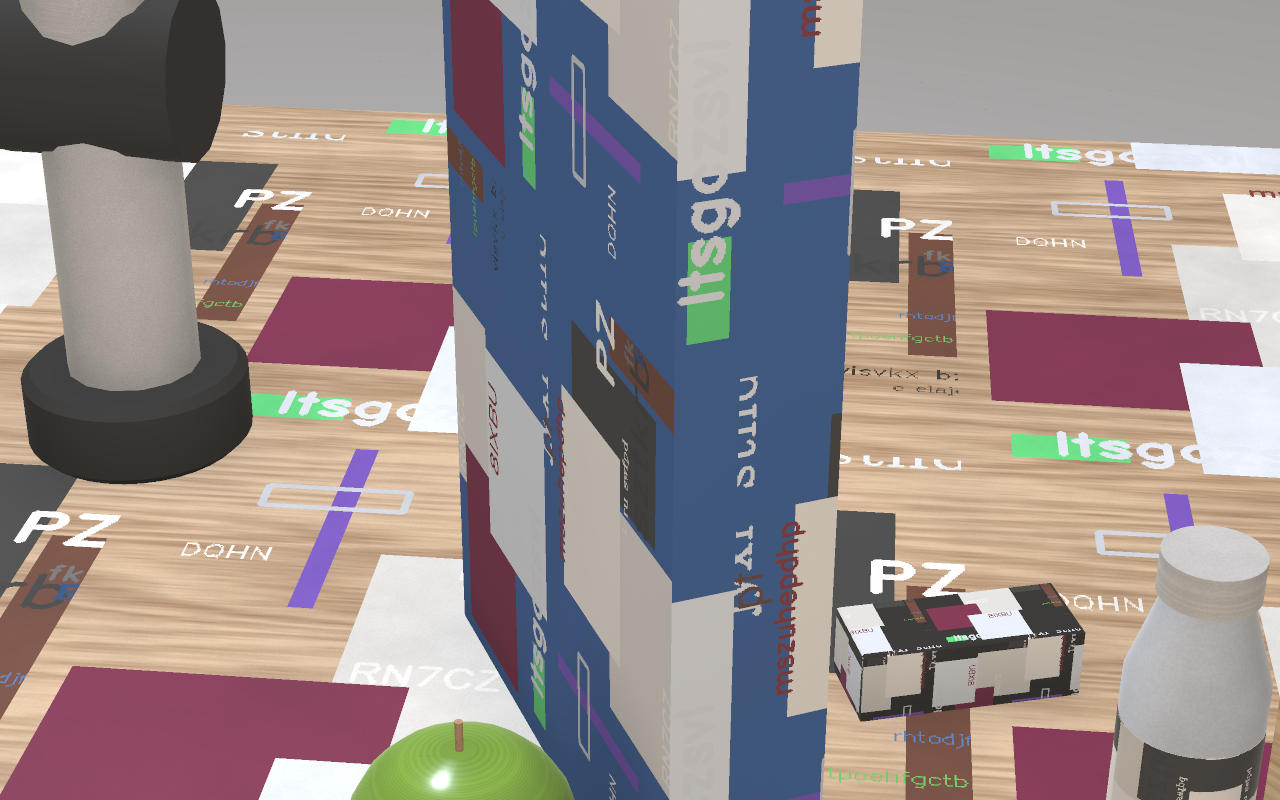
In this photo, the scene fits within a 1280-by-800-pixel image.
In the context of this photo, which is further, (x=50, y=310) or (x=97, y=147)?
(x=50, y=310)

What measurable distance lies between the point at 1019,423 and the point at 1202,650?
361 mm

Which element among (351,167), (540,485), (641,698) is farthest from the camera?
(351,167)

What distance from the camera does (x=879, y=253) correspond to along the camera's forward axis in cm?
116.0

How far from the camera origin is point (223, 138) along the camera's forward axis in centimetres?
129.4

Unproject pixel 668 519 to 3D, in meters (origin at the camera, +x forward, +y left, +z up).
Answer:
(0.629, -0.008, -0.032)

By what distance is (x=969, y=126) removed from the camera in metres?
3.741

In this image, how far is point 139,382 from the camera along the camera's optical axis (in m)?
0.950

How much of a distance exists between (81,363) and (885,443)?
337mm

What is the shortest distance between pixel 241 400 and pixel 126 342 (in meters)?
0.057

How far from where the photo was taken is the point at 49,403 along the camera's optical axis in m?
0.945

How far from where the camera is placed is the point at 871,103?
3831 millimetres

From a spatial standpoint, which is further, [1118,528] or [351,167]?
[351,167]

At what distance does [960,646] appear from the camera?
802 millimetres

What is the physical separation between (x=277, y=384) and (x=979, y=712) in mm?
374

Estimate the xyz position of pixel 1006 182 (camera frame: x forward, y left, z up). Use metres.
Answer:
(1.242, -0.196, 0.116)

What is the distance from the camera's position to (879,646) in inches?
31.55
